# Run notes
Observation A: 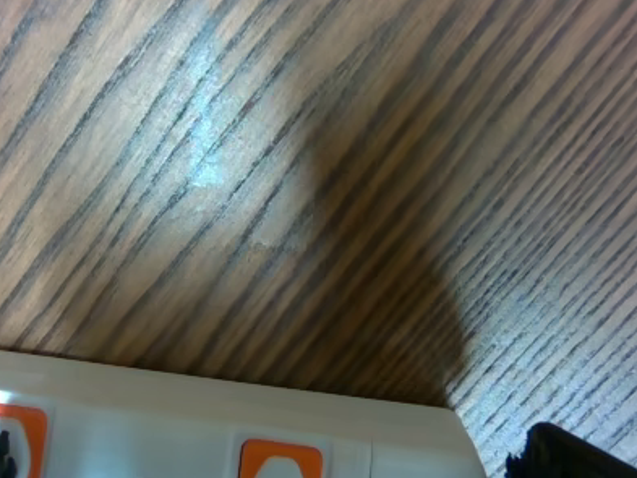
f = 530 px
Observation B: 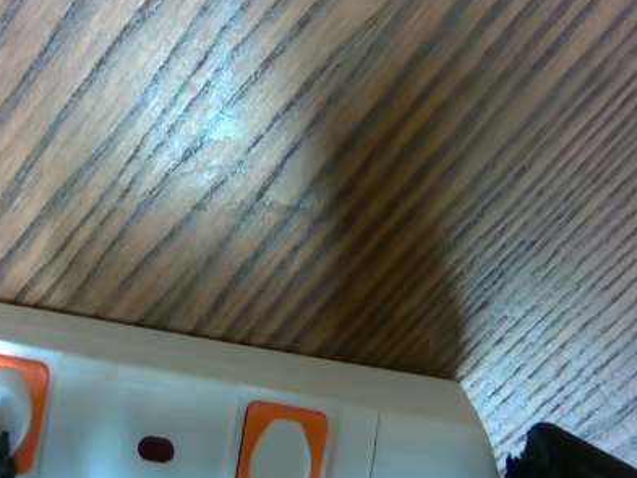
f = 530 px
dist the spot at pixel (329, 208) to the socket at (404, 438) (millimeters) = 47
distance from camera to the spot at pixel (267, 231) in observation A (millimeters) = 110
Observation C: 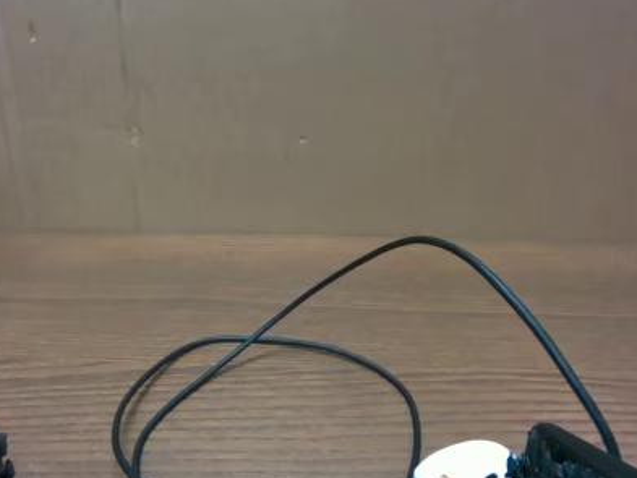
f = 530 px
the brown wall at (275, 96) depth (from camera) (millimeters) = 576
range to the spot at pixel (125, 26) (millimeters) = 540
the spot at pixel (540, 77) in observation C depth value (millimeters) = 582
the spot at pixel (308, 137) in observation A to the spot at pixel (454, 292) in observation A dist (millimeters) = 44
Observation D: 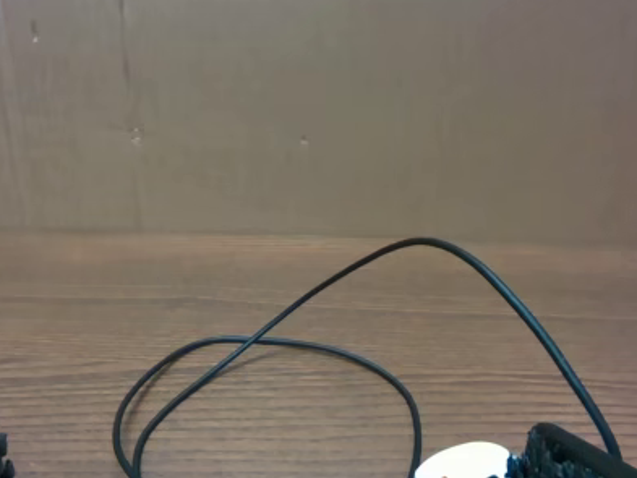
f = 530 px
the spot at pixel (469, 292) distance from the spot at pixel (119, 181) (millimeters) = 408
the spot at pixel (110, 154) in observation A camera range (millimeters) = 106
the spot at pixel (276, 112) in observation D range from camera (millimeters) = 583
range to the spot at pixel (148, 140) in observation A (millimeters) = 105
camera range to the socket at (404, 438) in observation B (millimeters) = 99
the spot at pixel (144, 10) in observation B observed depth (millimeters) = 99
